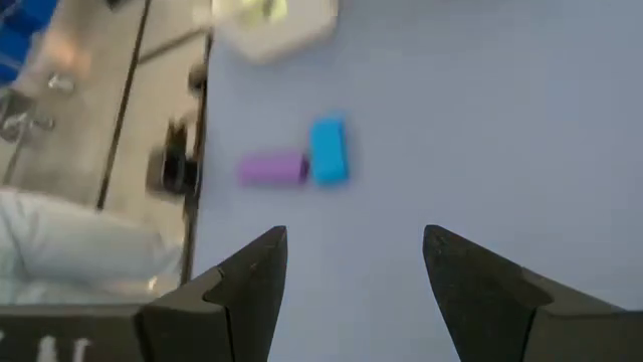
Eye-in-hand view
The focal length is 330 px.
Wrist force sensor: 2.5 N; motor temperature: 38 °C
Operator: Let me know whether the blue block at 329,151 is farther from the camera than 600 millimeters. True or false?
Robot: false
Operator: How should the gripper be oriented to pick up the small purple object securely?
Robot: Jaws across its narrow sides
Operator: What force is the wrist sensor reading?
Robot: The wrist force sensor reads 2.5 N.
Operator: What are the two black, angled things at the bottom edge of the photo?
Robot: The gripper's fingers
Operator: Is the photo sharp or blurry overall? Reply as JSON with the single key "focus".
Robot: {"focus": "blurry"}
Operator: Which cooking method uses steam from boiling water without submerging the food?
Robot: Steaming
